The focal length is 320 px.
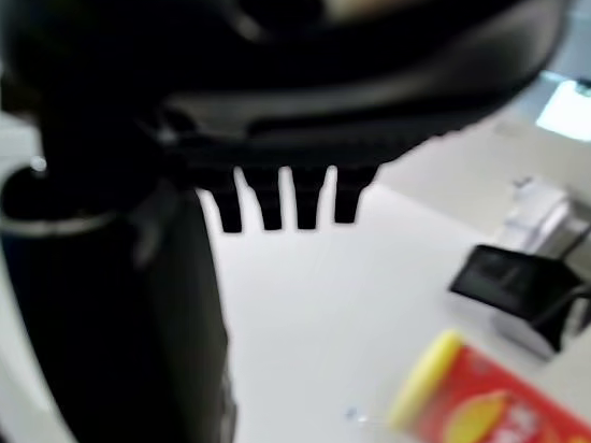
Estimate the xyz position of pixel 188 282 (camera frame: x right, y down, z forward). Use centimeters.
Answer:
(-2.2, 1.3, 6.8)

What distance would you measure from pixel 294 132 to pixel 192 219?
1.07 inches

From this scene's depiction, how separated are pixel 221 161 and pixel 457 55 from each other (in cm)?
4.9

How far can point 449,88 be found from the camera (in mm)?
60

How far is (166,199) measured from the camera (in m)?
0.06

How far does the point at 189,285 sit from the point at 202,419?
33mm

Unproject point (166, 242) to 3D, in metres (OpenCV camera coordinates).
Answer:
(-0.024, 0.004, 0.061)

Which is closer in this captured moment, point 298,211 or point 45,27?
point 45,27

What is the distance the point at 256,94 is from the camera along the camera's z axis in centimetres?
5.7

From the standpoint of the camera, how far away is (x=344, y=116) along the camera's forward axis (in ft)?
0.20

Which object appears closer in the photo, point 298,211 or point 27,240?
point 27,240

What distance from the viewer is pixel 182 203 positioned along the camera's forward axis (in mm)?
64

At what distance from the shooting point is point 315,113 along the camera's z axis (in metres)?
0.06

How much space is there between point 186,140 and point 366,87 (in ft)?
0.11

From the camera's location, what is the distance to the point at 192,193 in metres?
0.07

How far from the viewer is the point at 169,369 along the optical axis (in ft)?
0.22

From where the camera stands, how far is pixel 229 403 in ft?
0.29

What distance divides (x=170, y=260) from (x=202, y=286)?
1.3 cm

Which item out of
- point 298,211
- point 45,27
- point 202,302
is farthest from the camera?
point 298,211

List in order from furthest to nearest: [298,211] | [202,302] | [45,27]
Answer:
1. [298,211]
2. [202,302]
3. [45,27]

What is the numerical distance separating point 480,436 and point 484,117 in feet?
0.39

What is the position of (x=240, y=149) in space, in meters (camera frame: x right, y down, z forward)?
(-0.011, -0.015, 0.067)

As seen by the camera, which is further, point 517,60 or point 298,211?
point 298,211
